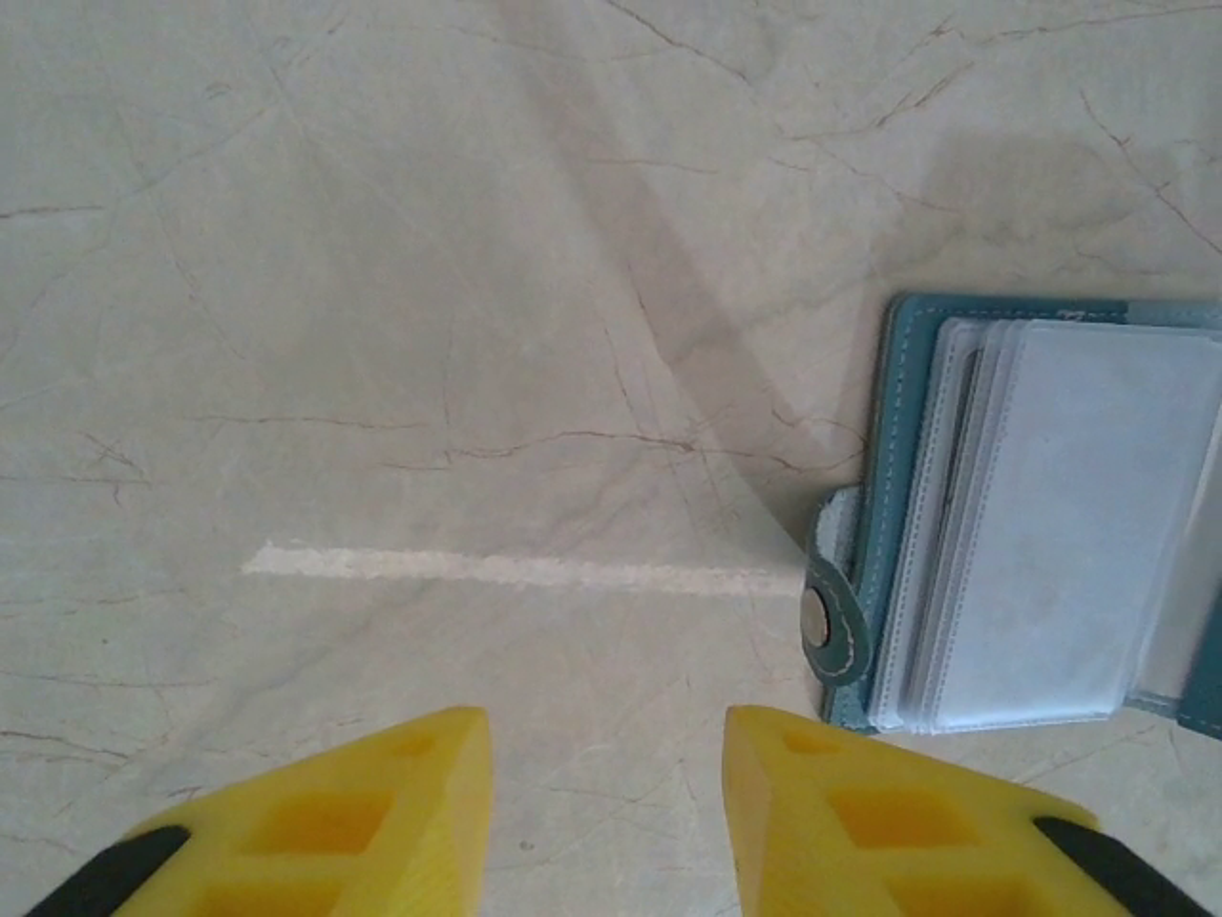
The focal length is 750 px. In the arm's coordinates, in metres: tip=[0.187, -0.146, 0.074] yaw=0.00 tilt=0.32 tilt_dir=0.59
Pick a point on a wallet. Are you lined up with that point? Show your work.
Wallet: pixel (1016, 572)
Spot straight below the gripper: (522, 561)
Error right in the picture ≈ 0.107 m
Error up in the picture ≈ -0.010 m
Picture right, in the arm's axes = (cos(yaw), sin(yaw)) = (cos(0.00), sin(0.00)) = (1.000, 0.000)
Picture up, in the arm's axes = (-sin(yaw), cos(yaw)) = (0.000, 1.000)
Move = error right · picture right + error up · picture up = 0.107 · (1.000, 0.000) + (-0.010) · (0.000, 1.000) = (0.107, -0.010) m
Target = tip + move = (0.187, -0.146) + (0.107, -0.010) = (0.294, -0.156) m
Distance to move = √(0.107² + (-0.010)²) = 0.107 m
Lined up (within 0.02 m)? 0.107 ≥ 0.02, so no
